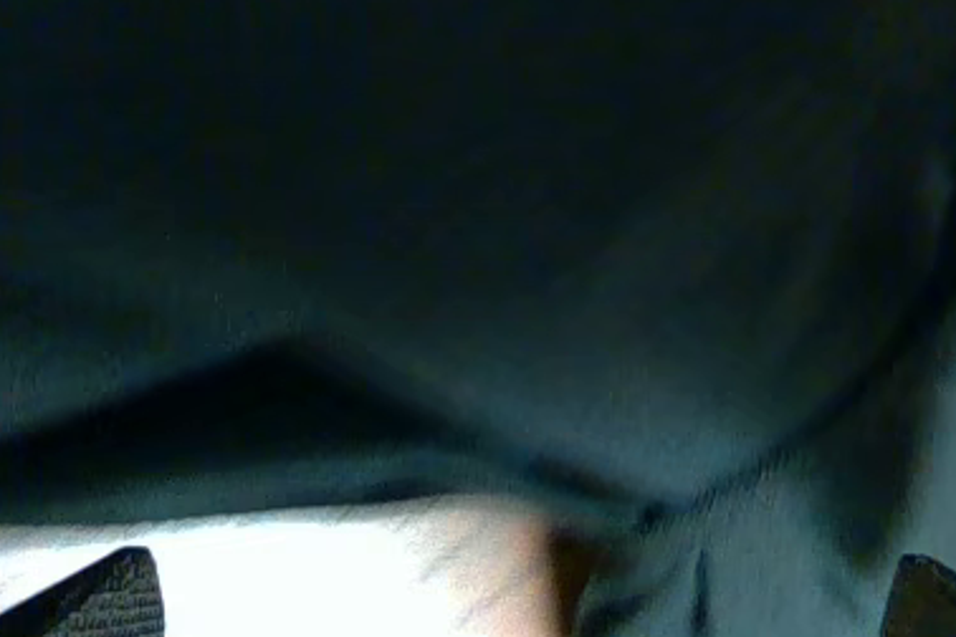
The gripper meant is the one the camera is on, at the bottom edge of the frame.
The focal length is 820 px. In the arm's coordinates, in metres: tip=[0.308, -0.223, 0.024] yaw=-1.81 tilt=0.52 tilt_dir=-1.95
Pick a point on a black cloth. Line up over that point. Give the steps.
Black cloth: at (155, 241)
Spot straight below the gripper: (400, 446)
Error right in the picture ≈ -0.027 m
Error up in the picture ≈ 0.039 m
Picture right, in the arm's axes = (cos(yaw), sin(yaw)) = (cos(-1.81), sin(-1.81)) = (-0.237, -0.972)
Picture up, in the arm's axes = (-sin(yaw), cos(yaw)) = (0.972, -0.237)
Move = error right · picture right + error up · picture up = -0.027 · (-0.237, -0.972) + 0.039 · (0.972, -0.237) = (0.044, 0.017) m
New position = tip + move = (0.308, -0.223) + (0.044, 0.017) = (0.352, -0.206) m
Length of the move = √(0.044² + 0.017²) = 0.047 m
Lined up to begin with (within 0.02 m)? 0.047 ≥ 0.02, so no
